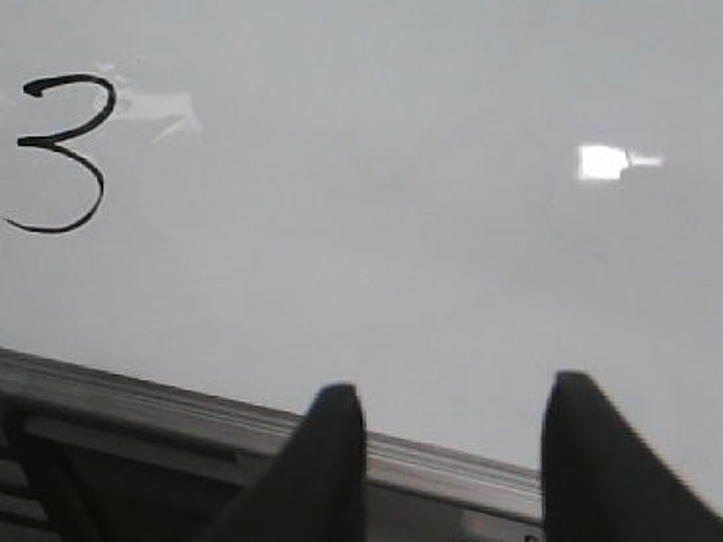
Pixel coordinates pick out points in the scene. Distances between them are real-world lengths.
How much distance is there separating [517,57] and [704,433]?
0.513 feet

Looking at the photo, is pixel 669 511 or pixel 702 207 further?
pixel 702 207

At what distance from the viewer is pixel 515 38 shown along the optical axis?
1.125 feet

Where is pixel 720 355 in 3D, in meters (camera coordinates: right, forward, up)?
(0.131, 0.343, -0.031)

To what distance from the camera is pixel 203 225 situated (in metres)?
0.397

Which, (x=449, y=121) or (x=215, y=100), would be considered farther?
(x=215, y=100)

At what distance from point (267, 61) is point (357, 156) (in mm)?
52

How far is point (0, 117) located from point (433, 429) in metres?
0.223

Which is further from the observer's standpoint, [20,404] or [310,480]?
[20,404]

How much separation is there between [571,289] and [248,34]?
16.1cm

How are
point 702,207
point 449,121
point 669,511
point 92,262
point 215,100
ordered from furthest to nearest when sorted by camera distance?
1. point 92,262
2. point 215,100
3. point 449,121
4. point 702,207
5. point 669,511

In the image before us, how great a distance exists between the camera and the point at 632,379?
13.99 inches

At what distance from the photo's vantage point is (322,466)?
94 millimetres

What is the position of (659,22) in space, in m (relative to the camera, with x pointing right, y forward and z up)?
(0.106, 0.325, 0.088)

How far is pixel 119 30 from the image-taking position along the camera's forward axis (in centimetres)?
39.3

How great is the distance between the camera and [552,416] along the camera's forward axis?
0.106 m

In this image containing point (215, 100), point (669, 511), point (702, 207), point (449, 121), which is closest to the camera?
point (669, 511)

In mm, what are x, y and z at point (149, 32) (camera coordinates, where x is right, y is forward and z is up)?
(-85, 389, 96)

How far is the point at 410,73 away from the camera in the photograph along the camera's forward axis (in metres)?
0.358

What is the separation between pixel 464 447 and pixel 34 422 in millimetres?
283

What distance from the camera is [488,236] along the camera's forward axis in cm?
36.1

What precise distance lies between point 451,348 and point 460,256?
0.121ft

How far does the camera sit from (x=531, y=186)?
0.352 m
